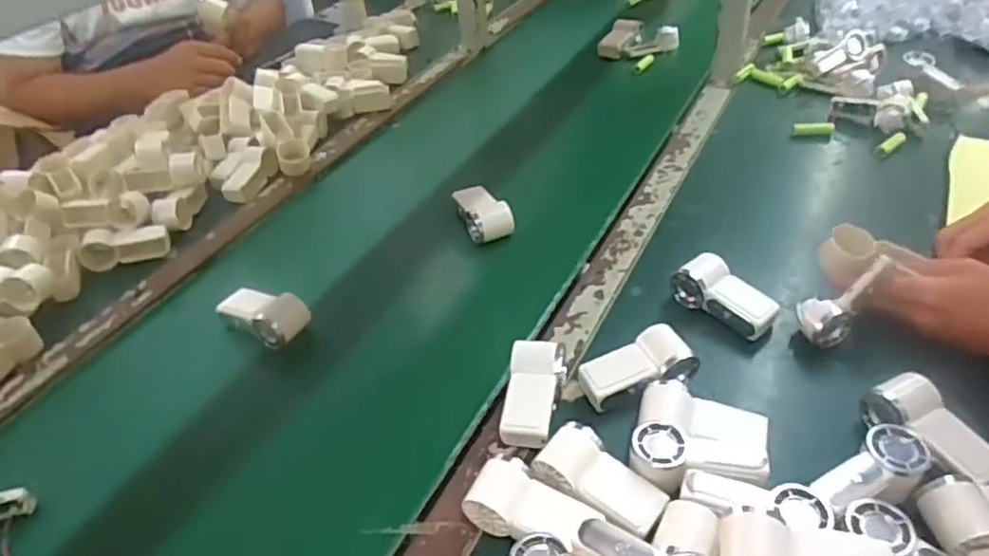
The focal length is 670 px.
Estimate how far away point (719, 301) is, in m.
0.610
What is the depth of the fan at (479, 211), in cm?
76.9
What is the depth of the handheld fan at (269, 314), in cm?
67.2
